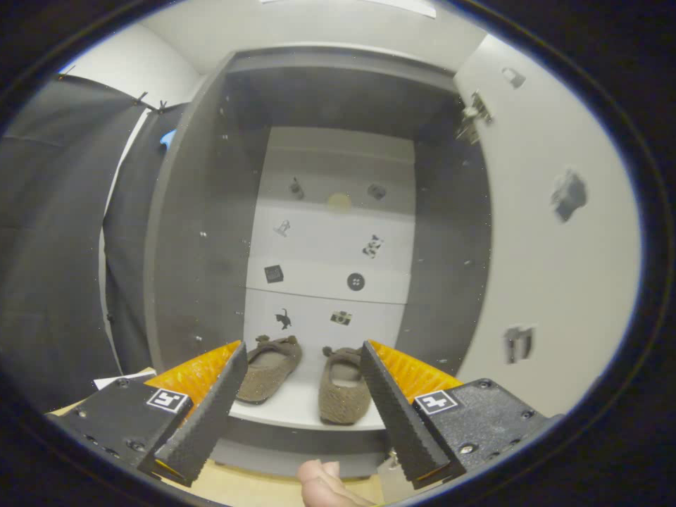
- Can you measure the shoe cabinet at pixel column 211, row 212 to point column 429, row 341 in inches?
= 15.9
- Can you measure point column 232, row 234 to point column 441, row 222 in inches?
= 14.3
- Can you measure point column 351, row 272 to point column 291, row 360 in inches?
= 9.0
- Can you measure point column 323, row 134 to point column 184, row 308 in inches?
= 20.7
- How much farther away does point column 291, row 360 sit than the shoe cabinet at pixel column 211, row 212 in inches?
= 2.7
